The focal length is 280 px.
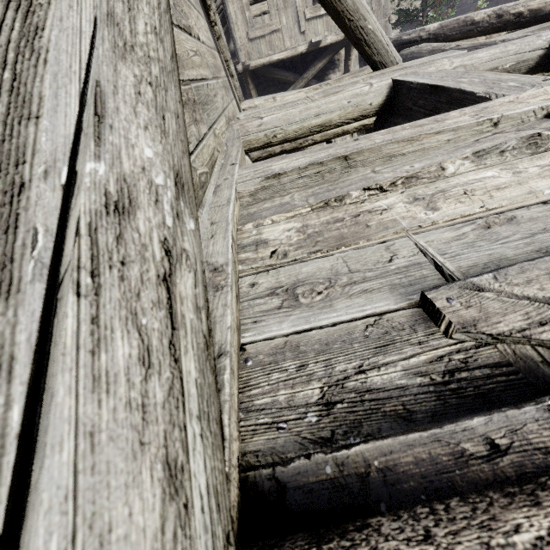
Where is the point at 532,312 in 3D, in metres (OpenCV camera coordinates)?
(0.71, 0.10, 0.76)

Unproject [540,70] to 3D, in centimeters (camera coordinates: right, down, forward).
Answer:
(348, -268, 360)

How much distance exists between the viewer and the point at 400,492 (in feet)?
1.76

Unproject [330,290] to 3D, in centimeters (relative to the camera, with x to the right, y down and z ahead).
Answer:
(23, 6, 112)

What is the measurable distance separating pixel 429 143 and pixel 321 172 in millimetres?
720

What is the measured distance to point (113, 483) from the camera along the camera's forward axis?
30 cm

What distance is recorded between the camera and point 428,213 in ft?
4.37

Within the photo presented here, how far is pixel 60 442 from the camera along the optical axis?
11.4 inches

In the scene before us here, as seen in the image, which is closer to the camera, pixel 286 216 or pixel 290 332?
pixel 290 332

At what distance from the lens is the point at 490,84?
2393mm

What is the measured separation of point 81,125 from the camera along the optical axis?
51 cm

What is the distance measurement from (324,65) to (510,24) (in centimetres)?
847

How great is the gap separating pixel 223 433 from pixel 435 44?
26.2 ft

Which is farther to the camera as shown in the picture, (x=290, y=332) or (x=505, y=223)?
(x=505, y=223)

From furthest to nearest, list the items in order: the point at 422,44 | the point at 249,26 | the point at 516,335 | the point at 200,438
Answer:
the point at 249,26
the point at 422,44
the point at 516,335
the point at 200,438

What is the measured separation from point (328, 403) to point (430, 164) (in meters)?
1.48

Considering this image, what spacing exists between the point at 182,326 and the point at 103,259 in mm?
150

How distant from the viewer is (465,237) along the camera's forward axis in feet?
3.82

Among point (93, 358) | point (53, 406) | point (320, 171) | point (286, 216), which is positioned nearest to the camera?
point (53, 406)

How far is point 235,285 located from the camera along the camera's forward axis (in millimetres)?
1144

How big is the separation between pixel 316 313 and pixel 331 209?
2.57 ft

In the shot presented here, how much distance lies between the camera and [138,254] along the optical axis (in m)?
0.42

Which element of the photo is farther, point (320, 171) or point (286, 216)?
point (320, 171)
